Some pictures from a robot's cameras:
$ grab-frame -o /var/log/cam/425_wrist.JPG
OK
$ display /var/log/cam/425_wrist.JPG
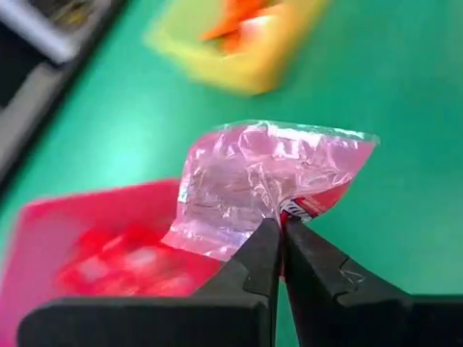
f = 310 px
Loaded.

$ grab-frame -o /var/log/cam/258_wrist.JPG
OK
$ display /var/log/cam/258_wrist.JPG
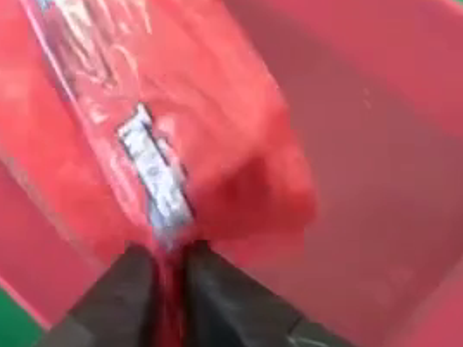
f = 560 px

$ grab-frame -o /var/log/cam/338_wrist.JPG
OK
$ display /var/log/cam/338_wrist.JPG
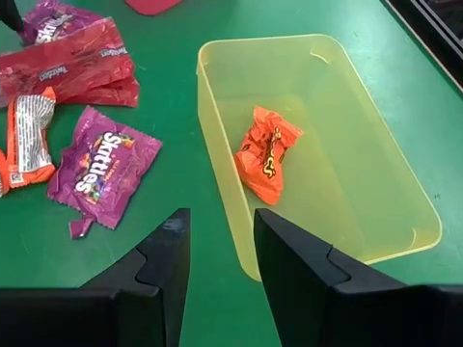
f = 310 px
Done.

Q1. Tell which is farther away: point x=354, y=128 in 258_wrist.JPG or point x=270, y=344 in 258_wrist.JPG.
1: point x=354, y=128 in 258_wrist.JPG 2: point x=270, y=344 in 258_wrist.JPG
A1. 1: point x=354, y=128 in 258_wrist.JPG

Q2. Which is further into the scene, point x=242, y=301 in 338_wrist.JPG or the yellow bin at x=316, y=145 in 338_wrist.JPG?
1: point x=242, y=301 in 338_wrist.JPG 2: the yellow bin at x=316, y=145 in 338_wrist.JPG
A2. 2: the yellow bin at x=316, y=145 in 338_wrist.JPG

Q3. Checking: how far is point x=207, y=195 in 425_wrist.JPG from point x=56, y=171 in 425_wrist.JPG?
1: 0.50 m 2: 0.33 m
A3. 2: 0.33 m

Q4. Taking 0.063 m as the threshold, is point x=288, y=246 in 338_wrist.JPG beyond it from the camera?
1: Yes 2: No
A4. 1: Yes

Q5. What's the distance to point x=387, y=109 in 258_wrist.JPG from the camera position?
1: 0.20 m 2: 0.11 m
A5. 1: 0.20 m

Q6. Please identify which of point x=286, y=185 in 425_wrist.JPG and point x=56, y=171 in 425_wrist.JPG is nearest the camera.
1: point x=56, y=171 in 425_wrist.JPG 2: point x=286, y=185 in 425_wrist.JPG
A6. 2: point x=286, y=185 in 425_wrist.JPG

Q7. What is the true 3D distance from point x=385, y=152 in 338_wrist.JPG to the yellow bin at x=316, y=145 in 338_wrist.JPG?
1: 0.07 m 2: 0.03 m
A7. 1: 0.07 m

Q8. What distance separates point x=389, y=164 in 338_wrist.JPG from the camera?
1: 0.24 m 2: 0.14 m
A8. 1: 0.24 m

